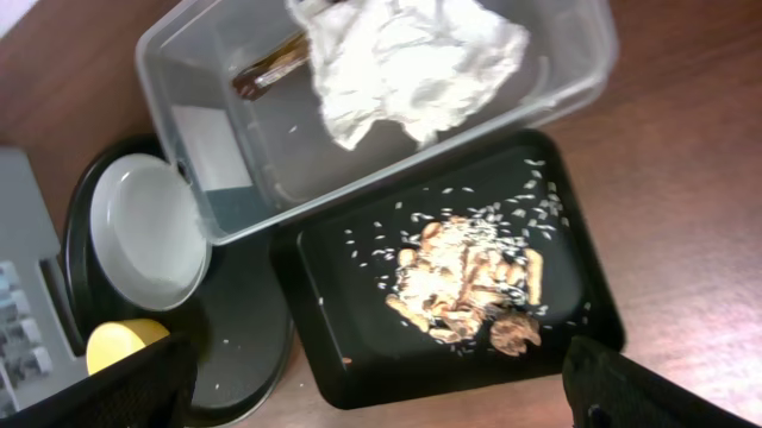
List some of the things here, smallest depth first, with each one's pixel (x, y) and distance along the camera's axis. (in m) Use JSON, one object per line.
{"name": "white crumpled tissue", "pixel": [425, 67], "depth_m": 0.301}
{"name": "beige food piece", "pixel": [510, 333], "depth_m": 0.321}
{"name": "beige food piece", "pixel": [535, 265], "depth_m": 0.323}
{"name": "beige food piece", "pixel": [516, 274], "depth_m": 0.328}
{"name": "beige food piece", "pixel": [501, 272], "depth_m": 0.331}
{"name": "beige food piece", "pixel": [475, 297], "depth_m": 0.339}
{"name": "beige food piece", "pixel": [443, 334], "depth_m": 0.358}
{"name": "beige food piece", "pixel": [406, 257], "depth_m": 0.362}
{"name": "beige food piece", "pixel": [418, 320], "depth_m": 0.366}
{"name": "clear plastic container", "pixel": [249, 167], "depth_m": 0.390}
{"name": "black rectangular tray", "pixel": [358, 351], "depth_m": 0.398}
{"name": "black round tray", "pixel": [238, 321], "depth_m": 0.446}
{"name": "white bowl", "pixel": [148, 240], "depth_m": 0.481}
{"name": "yellow object", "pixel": [111, 342], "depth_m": 0.485}

